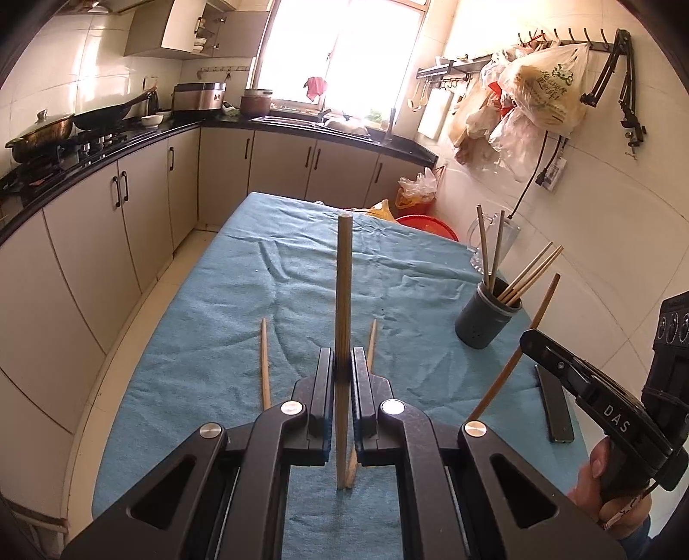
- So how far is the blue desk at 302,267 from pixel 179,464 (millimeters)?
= 394
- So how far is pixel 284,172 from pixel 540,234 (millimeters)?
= 1340
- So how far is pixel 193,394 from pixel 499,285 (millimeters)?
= 461
